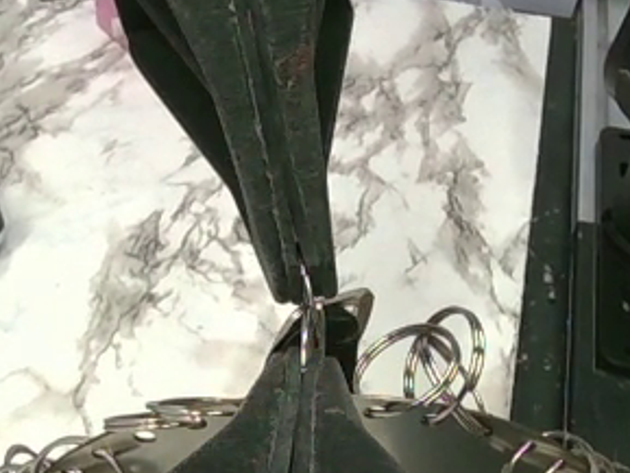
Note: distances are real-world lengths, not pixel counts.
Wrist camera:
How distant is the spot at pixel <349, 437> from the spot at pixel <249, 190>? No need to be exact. 6 cm
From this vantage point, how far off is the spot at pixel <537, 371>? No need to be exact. 42 cm
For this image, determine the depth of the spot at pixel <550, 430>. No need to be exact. 39 cm
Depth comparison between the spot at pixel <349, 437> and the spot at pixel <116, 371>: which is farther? the spot at pixel <116, 371>
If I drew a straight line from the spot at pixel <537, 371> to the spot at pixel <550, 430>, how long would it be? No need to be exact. 3 cm
